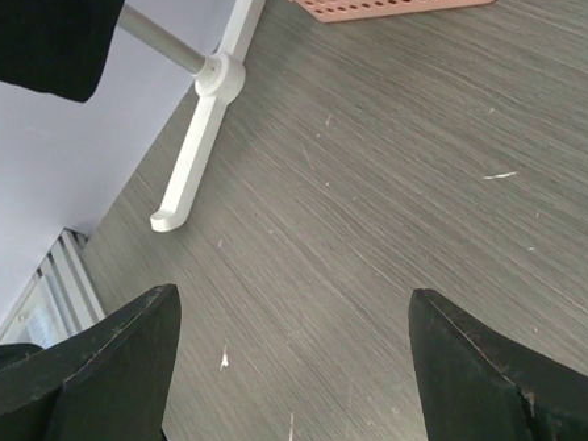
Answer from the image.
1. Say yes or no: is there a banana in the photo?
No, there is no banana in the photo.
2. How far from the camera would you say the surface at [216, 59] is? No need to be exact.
about 64cm
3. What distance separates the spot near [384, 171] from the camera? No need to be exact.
about 48cm
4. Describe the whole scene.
Two dark gripper jaws reach in from the bottom of the view over a grey-brown surface with a wood-grain look and scattered white flecks. A white stand-like foot with a pole and a hanging black item are at the upper left beside a pale wall, with a grey slatted object lower down. The edge of a pink item with holes shows at the top.
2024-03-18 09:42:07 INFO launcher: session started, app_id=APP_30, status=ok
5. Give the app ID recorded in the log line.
APP_30
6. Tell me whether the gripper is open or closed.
It is open.
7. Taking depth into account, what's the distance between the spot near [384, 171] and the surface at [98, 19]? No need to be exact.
about 26cm
